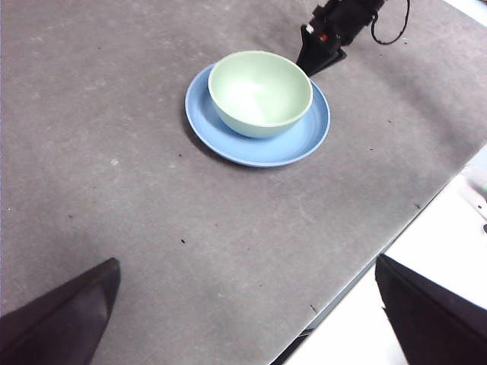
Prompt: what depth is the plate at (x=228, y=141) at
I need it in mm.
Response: 471 millimeters

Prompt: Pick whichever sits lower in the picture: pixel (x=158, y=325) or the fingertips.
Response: Pixel (x=158, y=325)

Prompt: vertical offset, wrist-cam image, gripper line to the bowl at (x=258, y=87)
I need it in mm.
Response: 22 millimeters up

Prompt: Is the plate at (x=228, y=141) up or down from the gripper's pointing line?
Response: Down

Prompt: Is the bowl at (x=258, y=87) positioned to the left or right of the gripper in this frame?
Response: Right

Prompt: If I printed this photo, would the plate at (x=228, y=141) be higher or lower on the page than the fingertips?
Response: Higher

